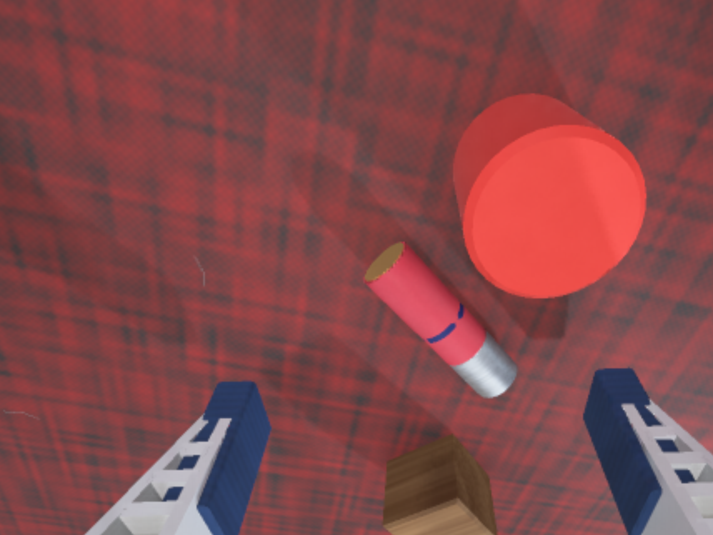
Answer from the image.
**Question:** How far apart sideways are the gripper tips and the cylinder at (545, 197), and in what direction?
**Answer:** right: 0.8 in

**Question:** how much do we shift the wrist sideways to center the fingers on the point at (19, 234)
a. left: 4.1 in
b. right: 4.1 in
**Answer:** a.

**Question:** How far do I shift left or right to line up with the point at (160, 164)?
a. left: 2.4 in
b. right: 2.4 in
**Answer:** a.

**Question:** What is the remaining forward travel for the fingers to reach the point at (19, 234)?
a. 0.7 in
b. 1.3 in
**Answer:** a.

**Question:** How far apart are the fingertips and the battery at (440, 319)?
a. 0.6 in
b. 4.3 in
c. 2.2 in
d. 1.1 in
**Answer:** d.

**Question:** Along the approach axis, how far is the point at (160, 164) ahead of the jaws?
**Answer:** 0.7 in

